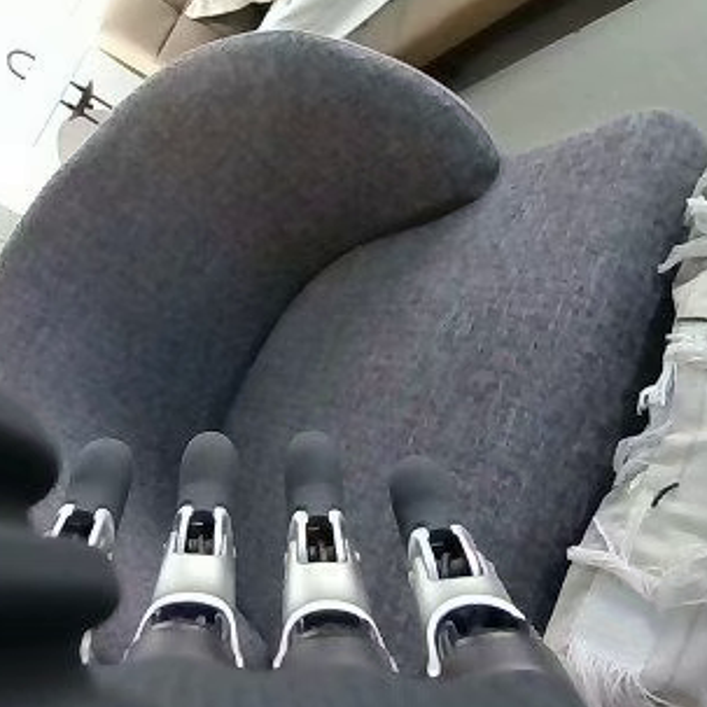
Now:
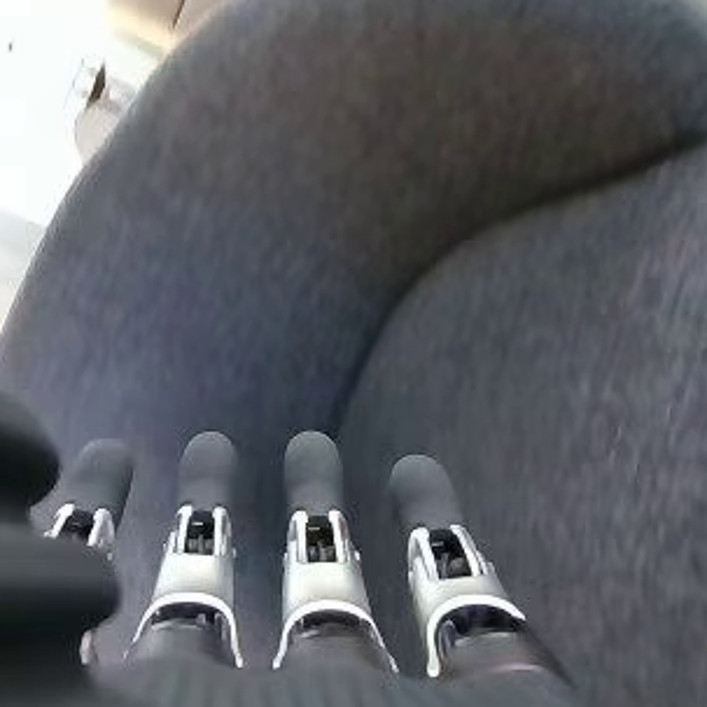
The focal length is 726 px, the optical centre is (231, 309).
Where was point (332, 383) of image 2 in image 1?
[234, 357]
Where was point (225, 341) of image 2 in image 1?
[152, 318]
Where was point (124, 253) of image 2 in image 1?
[81, 241]
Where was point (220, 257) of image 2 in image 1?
[155, 252]
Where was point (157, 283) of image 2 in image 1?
[104, 267]
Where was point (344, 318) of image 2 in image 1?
[247, 310]
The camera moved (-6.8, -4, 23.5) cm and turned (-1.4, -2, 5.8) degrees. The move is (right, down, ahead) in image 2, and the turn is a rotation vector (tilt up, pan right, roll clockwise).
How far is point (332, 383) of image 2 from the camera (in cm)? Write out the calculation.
In image 1: (234, 357)
Lens distortion: small
With the camera's turn undone = (234, 357) rotated by (1.4, 2, -5.8) degrees = (263, 337)
Shift in x = 263 - 332 = -69 px
Pixels from centre = 263 - 231 = 32 px
Depth = (focal length * move right - pixels from centre * move ahead) / shift = (726 * (-6.8) - 32 * 23.5) / (-69) = (-4936.8 - 752) / (-69) = -5688.8 / (-69) = 82.4 cm
